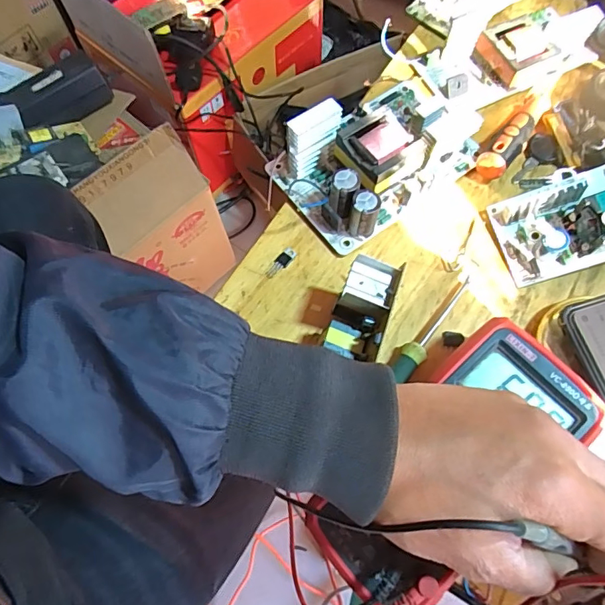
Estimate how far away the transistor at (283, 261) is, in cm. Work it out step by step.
Endpoints: (266, 276), (293, 250)
True size ≈ 3.1 cm
Size in pixels = sqrt((293 - 266)^2 + (276 - 250)^2) = 37 px
Focal length ≈ 470 px
Distance from the camera = focal length * true size / size in pixels = 470 * 3.1 / 37 = 39.4 cm
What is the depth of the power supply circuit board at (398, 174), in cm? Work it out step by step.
Endpoints: (311, 225), (476, 111)
True size ≈ 16.5 cm
Size in pixels = sqrt((476 - 311)^2 + (225 - 111)^2) = 201 px
Distance from the camera = focal length * true size / size in pixels = 470 * 16.5 / 201 = 38.6 cm
